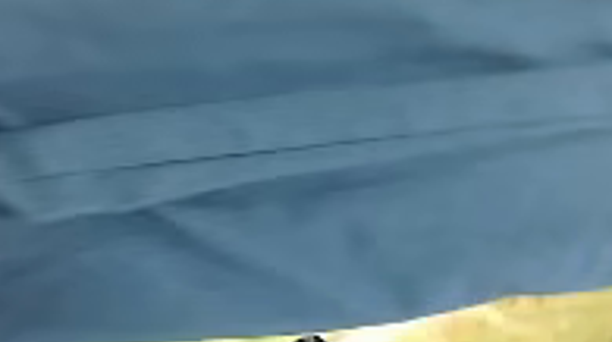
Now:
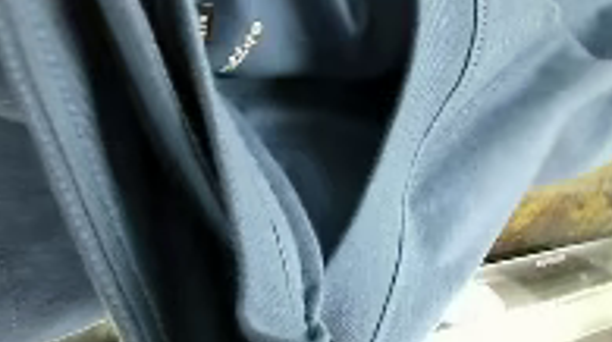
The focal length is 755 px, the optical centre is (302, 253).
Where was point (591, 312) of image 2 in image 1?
out of view
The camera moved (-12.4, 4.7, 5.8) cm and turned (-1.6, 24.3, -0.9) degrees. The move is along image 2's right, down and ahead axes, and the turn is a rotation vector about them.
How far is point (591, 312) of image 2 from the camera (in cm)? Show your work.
Same point in image 1: out of view, so can't triangulate
Estimated depth: about 50.0 cm
